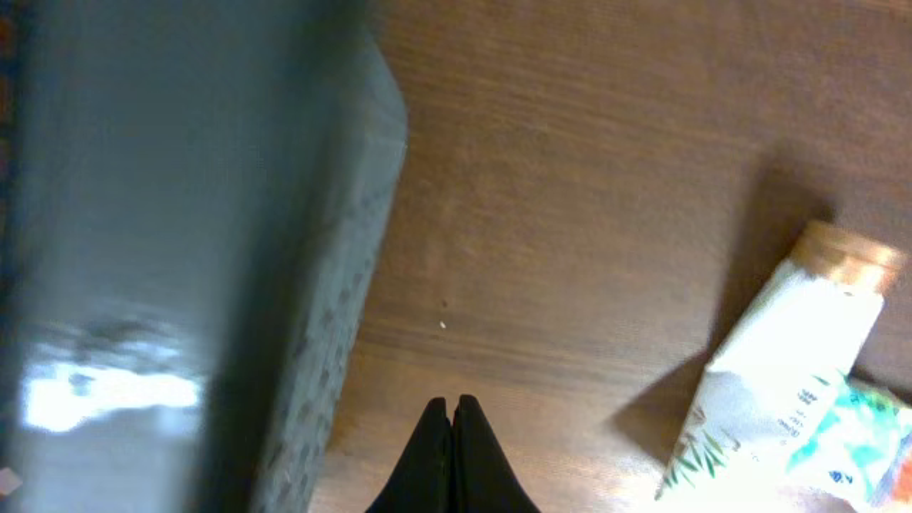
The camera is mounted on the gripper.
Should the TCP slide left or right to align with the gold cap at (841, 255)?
right
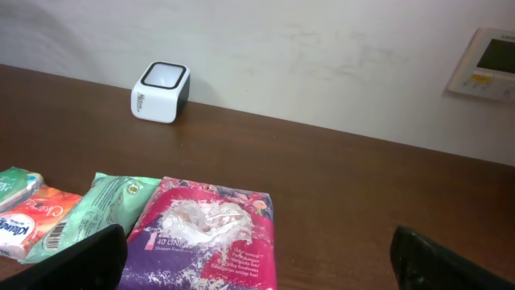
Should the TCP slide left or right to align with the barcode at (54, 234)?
left
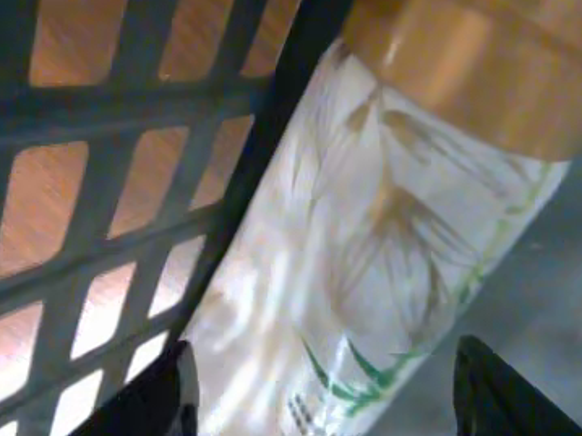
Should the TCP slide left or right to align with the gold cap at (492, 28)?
right
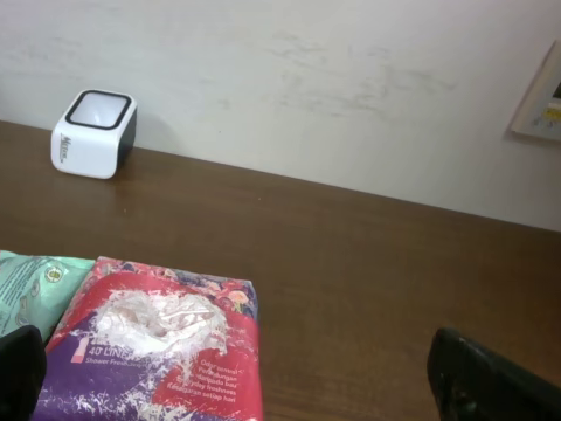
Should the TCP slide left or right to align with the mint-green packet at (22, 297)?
left
